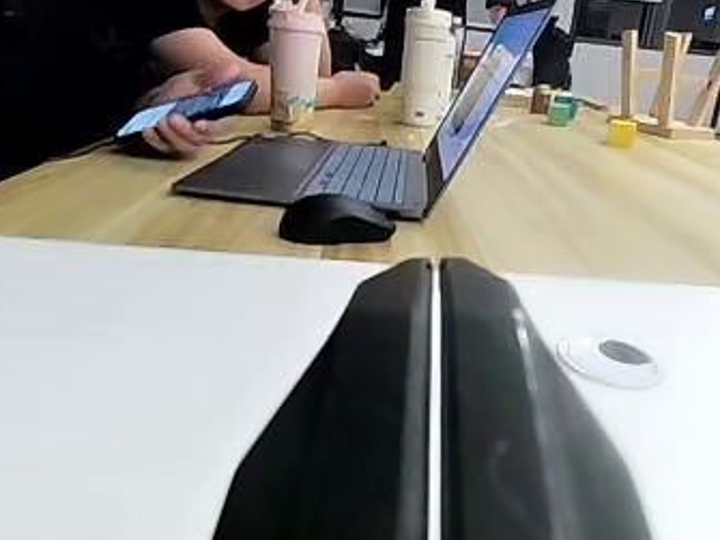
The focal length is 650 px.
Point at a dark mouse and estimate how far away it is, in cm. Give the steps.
Location: (321, 218)
Edges: (282, 219), (387, 219)
Apparent size = 387 - 282 = 105 px
Physical size ≈ 8.3 cm
Distance = focal length * physical size / apparent size = 650 * 8.3 / 105 = 51.4 cm
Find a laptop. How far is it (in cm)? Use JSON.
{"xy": [274, 171], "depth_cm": 67.9}
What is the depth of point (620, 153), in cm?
102.7
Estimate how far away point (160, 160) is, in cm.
70.7
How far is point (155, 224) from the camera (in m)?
0.515
